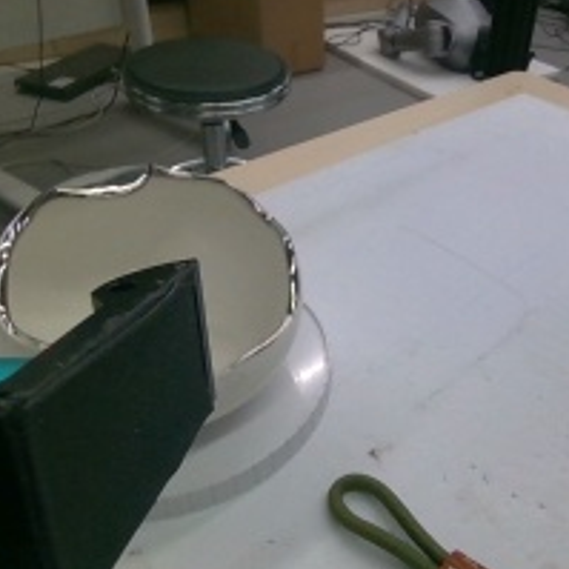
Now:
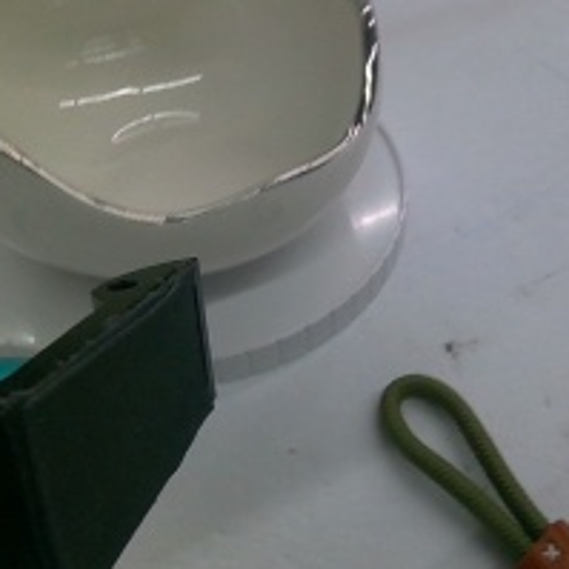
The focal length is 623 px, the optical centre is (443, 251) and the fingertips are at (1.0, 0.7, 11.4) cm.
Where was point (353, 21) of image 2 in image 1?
[278, 246]
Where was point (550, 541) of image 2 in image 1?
[449, 564]
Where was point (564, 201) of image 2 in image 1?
[445, 336]
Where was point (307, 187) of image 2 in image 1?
[262, 359]
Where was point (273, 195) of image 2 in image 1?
[239, 369]
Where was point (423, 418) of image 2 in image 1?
[358, 502]
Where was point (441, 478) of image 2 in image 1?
[374, 539]
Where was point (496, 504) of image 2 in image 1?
[412, 548]
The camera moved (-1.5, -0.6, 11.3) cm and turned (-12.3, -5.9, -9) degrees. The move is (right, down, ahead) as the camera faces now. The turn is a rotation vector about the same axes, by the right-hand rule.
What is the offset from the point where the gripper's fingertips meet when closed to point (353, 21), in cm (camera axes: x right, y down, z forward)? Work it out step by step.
In image 1: (278, 246)
Lens distortion: small
With the camera's turn undone = (278, 246) rotated by (12.3, 5.9, 9) degrees = (355, 91)
Shift in y = 91 − 21 = 70 px
Pixels from centre = 91 − 251 = -160 px
Depth = (focal length × move down − pixels from centre × move ahead) ÷ shift = (623 × (-0.6) − (-160) × 11.3) ÷ 70 = (-373.8 − (-1808)) ÷ 70 = 1434.2 ÷ 70 = 20.5 cm
Right of the camera = (x − centre x) × depth ÷ focal length = (353 − 443) × 20.5 ÷ 623 = -3.0 cm
Down from the camera = (y − centre y) × depth ÷ focal length = (21 − 251) × 20.5 ÷ 623 = -7.6 cm
From the fingertips = (right, down, depth) − fingertips = (-3.0, -7.6, 20.5) − (1.0, 0.7, 11.4) = (-4.0, -8.3, 9.1) cm
Between the fingers? no
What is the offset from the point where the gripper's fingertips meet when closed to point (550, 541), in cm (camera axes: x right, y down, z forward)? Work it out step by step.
In image 1: (449, 564)
Lens distortion: small
With the camera's turn undone = (449, 564) rotated by (12.3, 5.9, 9) degrees = (475, 414)
Shift in y = 414 − 541 = -127 px
Pixels from centre = 414 − 251 = 163 px
Depth = (focal length × move down − pixels from centre × move ahead) ÷ shift = (623 × (-0.6) − 163 × 11.3) ÷ (-127) = (-373.8 − 1841.9) ÷ (-127) = -2215.7 ÷ (-127) = 17.4 cm
Right of the camera = (x − centre x) × depth ÷ focal length = (550 − 443) × 17.4 ÷ 623 = 3.0 cm
Down from the camera = (y − centre y) × depth ÷ focal length = (541 − 251) × 17.4 ÷ 623 = 8.1 cm
From the fingertips = (right, down, depth) − fingertips = (3.0, 8.1, 17.4) − (1.0, 0.7, 11.4) = (2.0, 7.4, 6.0) cm
Between the fingers? no
